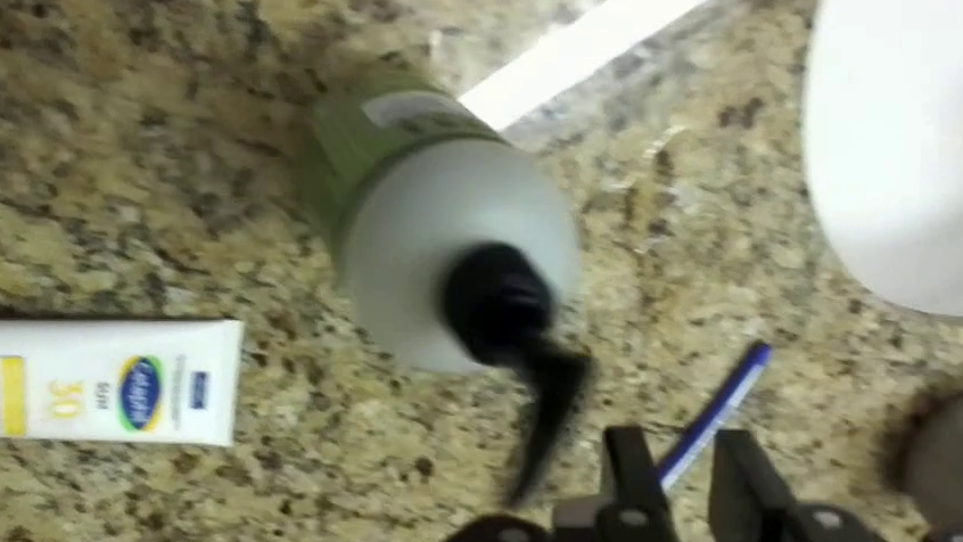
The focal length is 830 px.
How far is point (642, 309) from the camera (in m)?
0.39
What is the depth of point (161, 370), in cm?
33.3
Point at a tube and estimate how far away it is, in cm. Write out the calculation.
Pixel: (85, 380)
Endpoints: (25, 436), (26, 320)
Size in the image = √((26 - 25)² + (436 - 320)²) = 116 px
Real size ≈ 4.6 cm
Distance = focal length · real size / size in the image = 830 · 4.6 / 116 = 32.9 cm
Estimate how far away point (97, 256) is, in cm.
31.5
